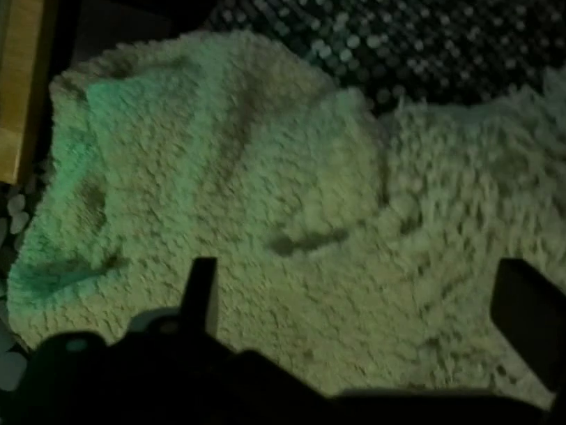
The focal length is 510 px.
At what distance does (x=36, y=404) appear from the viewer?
8.8cm

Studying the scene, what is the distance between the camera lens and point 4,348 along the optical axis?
0.577m

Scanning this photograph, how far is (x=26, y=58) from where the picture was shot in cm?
56.0

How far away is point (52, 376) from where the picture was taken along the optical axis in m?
0.096

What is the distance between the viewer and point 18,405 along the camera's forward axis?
0.288ft

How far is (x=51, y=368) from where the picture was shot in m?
0.098

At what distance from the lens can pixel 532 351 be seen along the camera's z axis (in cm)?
14.2

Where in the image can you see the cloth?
(226, 179)
